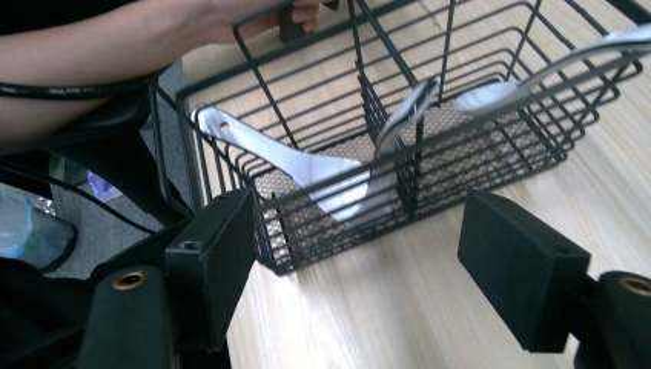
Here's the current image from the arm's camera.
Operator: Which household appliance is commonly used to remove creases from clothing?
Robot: An iron
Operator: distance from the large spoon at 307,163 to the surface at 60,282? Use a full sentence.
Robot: Measured point to point, the large spoon at 307,163 and the surface at 60,282 are 27.4 cm apart.
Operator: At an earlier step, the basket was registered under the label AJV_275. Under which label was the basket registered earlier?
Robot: The basket was registered under the label AJV_275.
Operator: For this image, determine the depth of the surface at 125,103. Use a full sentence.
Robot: The camera sees the surface at 125,103 at a depth of 31.5 cm.
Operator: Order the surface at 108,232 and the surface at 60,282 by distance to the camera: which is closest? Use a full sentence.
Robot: Measured from the camera, the closer of the surface at 108,232 and the surface at 60,282 is the surface at 60,282.
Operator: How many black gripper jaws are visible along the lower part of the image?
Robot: Two
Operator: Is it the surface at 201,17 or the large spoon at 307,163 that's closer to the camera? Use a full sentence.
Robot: Checking the surface at 201,17 against the large spoon at 307,163, the one with less depth is the large spoon at 307,163.
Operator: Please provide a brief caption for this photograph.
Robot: Utensils in a black wire basket
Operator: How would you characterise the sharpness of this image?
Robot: Somewhat soft and grainy
